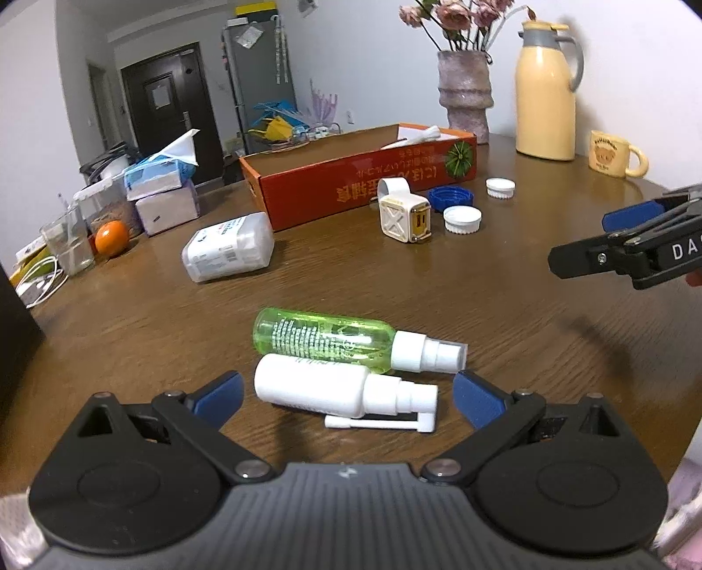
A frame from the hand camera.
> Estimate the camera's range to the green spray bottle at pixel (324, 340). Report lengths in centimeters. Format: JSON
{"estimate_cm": 18.6}
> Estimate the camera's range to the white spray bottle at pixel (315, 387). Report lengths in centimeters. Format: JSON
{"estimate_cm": 16.0}
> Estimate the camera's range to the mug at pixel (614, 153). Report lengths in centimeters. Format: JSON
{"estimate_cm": 43.9}
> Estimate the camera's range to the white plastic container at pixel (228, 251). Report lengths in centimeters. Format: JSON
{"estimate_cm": 29.1}
